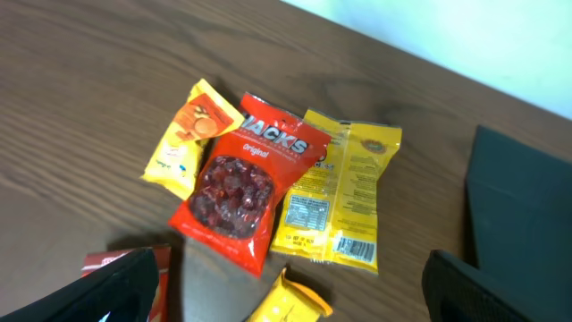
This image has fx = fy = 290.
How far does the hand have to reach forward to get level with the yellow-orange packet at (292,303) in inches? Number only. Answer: 4.7
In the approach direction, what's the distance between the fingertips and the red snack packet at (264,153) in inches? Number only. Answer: 8.2
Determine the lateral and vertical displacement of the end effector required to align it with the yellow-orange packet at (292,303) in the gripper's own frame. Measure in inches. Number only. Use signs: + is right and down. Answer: (0.2, 6.8)
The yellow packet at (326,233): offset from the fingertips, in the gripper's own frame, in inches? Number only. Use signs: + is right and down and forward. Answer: (1.5, 4.9, 6.4)
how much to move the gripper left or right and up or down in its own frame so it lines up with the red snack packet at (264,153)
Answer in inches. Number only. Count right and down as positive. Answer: (-1.0, 2.2)
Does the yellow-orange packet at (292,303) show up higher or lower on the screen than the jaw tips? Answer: lower
